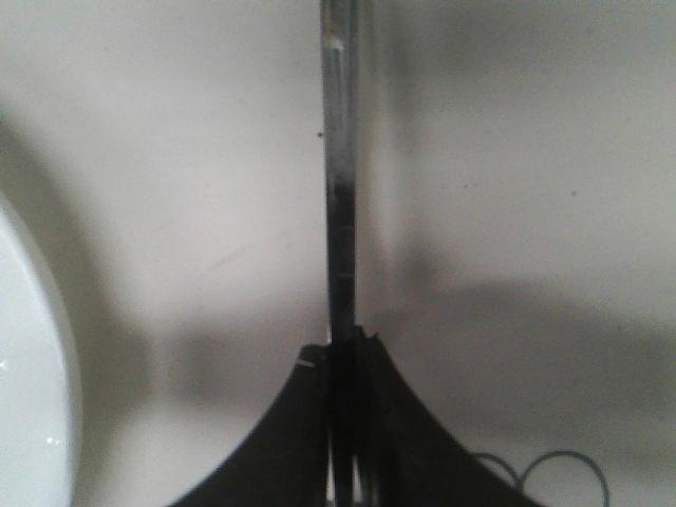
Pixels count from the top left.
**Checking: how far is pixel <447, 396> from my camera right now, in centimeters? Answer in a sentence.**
Pixel <447, 396> has a depth from the camera of 13.6 centimeters.

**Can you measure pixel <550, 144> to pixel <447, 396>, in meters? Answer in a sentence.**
Measured point to point, pixel <550, 144> and pixel <447, 396> are 0.070 meters apart.

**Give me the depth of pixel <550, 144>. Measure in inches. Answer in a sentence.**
Pixel <550, 144> is at a depth of 5.2 inches.

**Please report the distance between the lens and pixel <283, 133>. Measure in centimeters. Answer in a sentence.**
The distance from the camera to pixel <283, 133> is 13.4 centimeters.

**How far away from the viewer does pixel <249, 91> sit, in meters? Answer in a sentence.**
From where the picture was taken, pixel <249, 91> is about 0.134 meters away.

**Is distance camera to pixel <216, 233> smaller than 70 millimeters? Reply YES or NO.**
NO.

